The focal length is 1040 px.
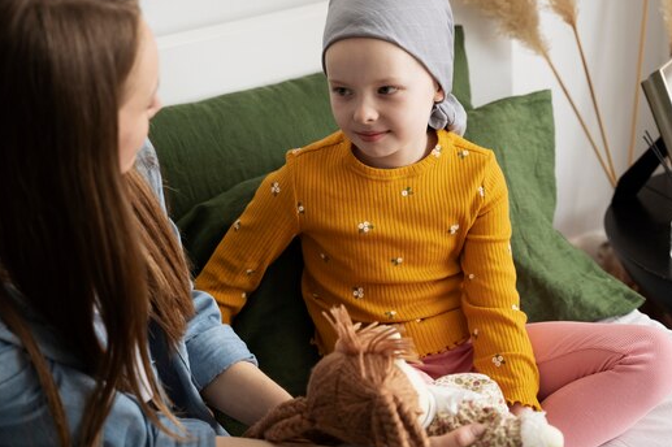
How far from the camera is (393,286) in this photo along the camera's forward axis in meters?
1.59

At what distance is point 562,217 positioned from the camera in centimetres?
267

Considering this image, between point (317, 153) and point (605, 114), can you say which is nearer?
point (317, 153)

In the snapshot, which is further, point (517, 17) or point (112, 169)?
point (517, 17)

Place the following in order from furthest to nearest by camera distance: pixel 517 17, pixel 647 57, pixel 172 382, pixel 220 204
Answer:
1. pixel 647 57
2. pixel 517 17
3. pixel 220 204
4. pixel 172 382

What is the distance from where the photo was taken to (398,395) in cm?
108

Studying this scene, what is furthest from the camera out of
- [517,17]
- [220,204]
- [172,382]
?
[517,17]

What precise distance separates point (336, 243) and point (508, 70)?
0.81 m

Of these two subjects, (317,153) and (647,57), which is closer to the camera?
(317,153)

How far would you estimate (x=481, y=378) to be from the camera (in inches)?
54.3

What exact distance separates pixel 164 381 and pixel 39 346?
30 centimetres

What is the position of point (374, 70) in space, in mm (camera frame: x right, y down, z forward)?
(54, -212, 1449)

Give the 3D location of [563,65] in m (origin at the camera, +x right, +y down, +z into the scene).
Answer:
(0.54, -0.38, 2.47)

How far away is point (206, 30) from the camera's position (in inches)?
73.5

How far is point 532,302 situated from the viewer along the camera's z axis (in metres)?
1.76

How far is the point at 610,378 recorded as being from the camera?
5.07 ft

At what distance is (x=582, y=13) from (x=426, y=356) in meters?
1.18

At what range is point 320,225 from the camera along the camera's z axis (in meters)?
1.58

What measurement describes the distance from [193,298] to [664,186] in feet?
4.07

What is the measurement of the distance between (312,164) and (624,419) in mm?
601

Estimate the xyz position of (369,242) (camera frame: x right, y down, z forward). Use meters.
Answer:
(0.05, 0.03, 1.58)

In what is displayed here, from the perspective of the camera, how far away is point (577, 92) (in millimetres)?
2530

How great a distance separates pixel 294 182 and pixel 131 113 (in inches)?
22.1
